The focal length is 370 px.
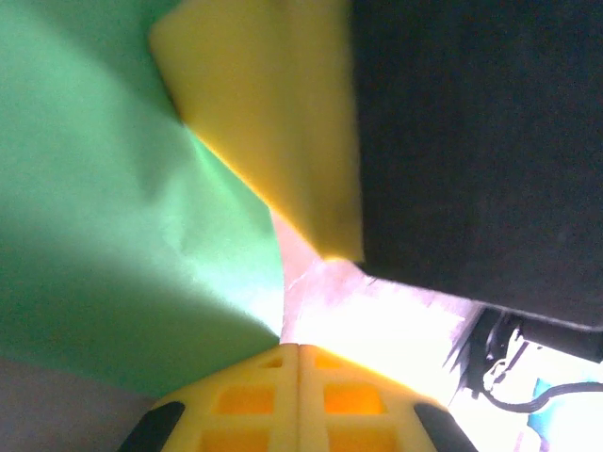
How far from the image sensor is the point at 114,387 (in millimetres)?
63

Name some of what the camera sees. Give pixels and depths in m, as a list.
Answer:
- green sheet [112, 207]: 0.057 m

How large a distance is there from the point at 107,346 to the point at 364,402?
48 mm

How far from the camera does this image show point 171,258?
6.6cm

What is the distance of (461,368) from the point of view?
0.25 metres

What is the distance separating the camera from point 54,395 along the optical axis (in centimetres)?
5.6

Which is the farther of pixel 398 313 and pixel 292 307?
pixel 398 313

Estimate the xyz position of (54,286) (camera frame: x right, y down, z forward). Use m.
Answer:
(-0.035, 0.008, 0.053)

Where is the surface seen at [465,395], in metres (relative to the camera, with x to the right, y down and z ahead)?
(0.128, 0.125, 0.275)

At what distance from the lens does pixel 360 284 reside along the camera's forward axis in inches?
4.75

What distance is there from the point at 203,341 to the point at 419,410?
4.2cm

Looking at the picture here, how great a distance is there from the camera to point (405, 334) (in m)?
0.16

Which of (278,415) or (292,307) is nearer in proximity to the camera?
(278,415)

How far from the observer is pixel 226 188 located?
72 mm

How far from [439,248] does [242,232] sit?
45mm

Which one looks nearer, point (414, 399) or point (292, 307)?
point (414, 399)

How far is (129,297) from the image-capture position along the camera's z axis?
2.42 inches

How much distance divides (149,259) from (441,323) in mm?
174
